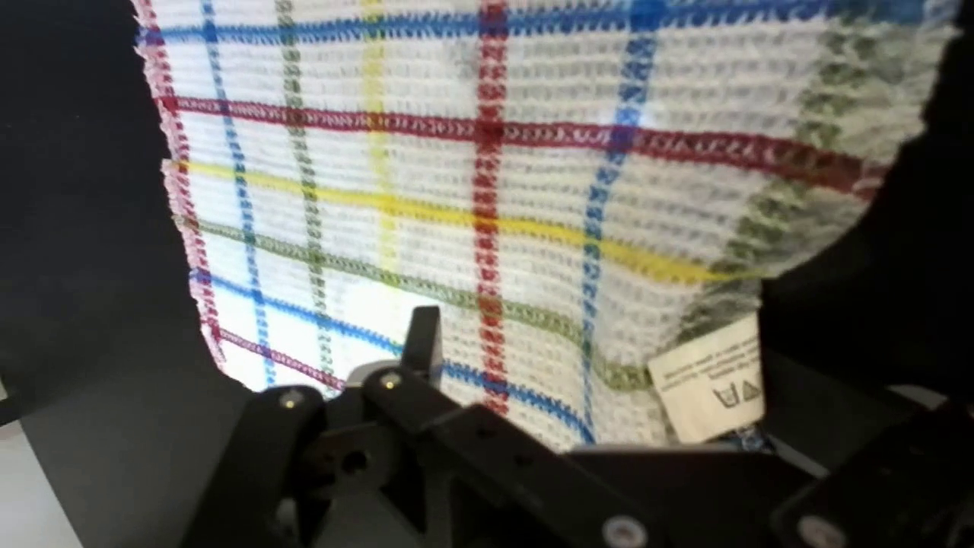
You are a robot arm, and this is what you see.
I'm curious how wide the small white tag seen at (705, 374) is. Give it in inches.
1.0in.
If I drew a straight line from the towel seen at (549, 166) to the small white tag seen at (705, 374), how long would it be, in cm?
6.8cm.
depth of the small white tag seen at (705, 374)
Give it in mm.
137mm.
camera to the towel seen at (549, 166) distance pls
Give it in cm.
15.6cm.
